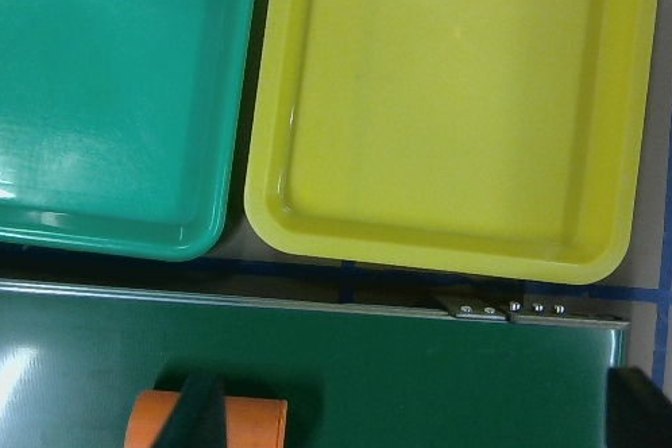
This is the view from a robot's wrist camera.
If the robot turned its wrist camera as little as possible so that the yellow tray at [456, 69] just slipped out of view, would it turn left or right? Answer: left
When the gripper slides sideways to push the orange cylinder at [255, 420], which side of the gripper leads, left or right, from the camera's view? Answer: left
